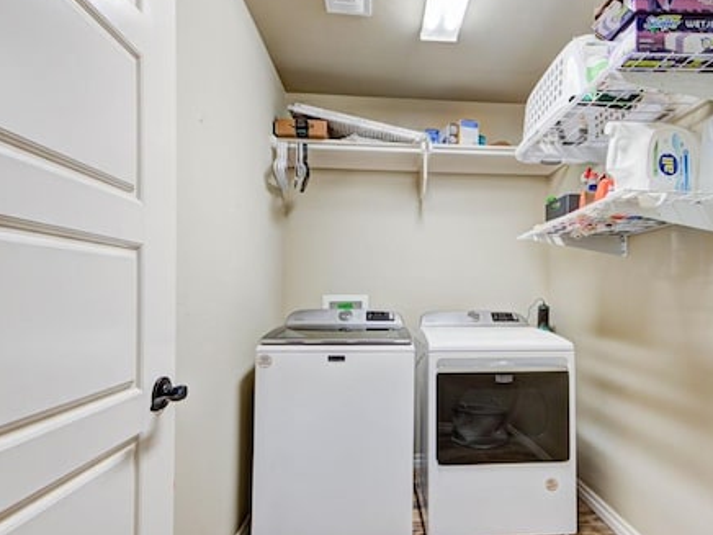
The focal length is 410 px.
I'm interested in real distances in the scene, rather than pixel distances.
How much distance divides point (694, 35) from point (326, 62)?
178cm

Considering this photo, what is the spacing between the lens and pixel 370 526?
5.69 feet

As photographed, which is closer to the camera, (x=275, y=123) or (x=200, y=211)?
(x=200, y=211)

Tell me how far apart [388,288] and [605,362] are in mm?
1364

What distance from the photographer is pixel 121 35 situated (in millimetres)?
917

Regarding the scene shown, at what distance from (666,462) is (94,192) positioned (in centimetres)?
205

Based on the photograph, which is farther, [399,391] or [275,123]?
[275,123]

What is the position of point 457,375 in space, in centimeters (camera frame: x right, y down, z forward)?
(48, 51, 183)

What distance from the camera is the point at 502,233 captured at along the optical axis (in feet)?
8.88

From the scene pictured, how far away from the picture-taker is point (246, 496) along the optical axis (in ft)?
6.53

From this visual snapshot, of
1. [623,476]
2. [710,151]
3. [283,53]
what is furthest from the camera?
[283,53]

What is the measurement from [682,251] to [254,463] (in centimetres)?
195

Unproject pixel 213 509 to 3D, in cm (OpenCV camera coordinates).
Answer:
(-53, 93, 159)

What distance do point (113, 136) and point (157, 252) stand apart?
25cm

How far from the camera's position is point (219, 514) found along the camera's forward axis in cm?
165

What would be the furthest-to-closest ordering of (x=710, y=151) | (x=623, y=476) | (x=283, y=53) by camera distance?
(x=283, y=53), (x=623, y=476), (x=710, y=151)

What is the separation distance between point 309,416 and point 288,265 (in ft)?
3.91

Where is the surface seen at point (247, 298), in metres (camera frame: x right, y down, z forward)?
(-0.49, 0.16, 2.02)

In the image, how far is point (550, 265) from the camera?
8.69 feet

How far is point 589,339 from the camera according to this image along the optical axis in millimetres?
2126

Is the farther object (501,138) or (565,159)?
(501,138)

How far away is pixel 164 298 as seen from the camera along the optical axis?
1032 mm

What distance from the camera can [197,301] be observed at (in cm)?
147
